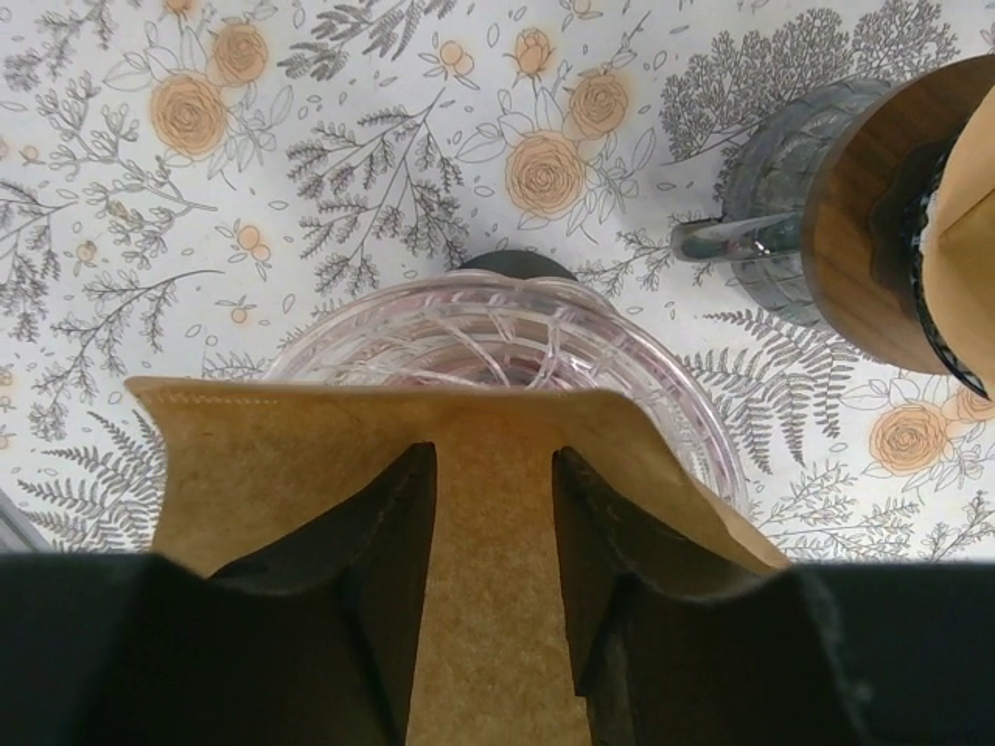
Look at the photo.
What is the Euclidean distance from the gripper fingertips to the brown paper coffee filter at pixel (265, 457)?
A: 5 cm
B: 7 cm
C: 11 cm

A

